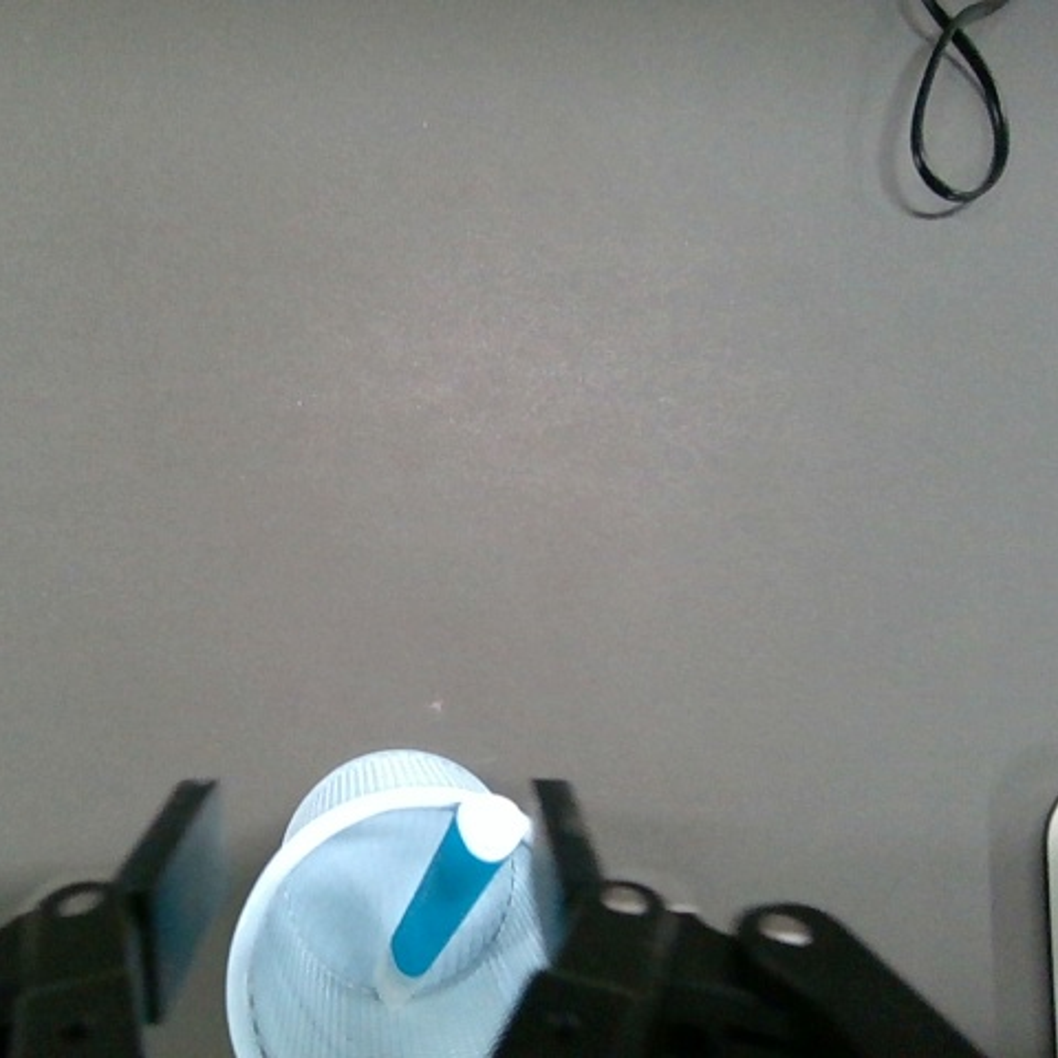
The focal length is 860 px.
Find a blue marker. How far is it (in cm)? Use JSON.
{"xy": [486, 832], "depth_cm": 17.9}
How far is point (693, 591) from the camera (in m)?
0.308
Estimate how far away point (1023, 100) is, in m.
0.339
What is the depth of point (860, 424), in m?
0.320
